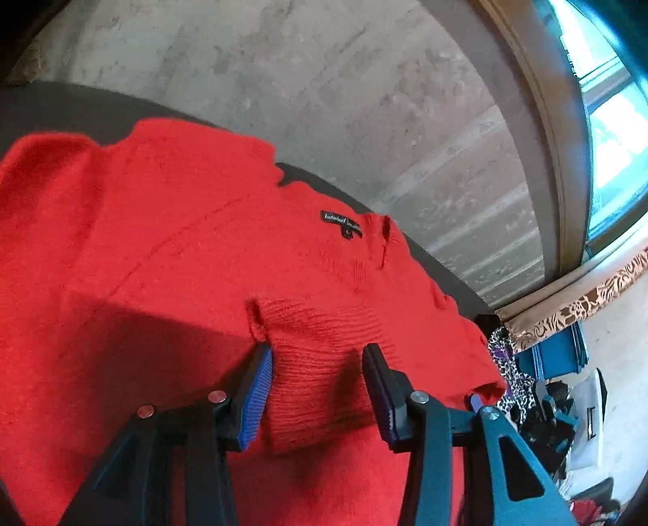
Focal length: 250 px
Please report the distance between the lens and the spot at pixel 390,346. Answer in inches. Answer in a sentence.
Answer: The distance between the lens and the spot at pixel 390,346 is 6.4 inches.
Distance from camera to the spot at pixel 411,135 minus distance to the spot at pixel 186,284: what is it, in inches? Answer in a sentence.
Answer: From the camera, the spot at pixel 411,135 is more distant than the spot at pixel 186,284 by 6.1 inches.
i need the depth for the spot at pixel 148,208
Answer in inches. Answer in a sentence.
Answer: The range from the camera to the spot at pixel 148,208 is 4.0 inches.
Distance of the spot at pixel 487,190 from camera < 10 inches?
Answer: No
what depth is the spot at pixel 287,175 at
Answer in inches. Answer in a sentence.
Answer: The range from the camera to the spot at pixel 287,175 is 9.2 inches.
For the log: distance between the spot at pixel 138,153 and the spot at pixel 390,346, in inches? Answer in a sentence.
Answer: The 3D distance between the spot at pixel 138,153 and the spot at pixel 390,346 comes to 7.9 inches.
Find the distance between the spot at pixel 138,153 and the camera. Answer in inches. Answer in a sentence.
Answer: The distance from the camera to the spot at pixel 138,153 is 4.0 inches.
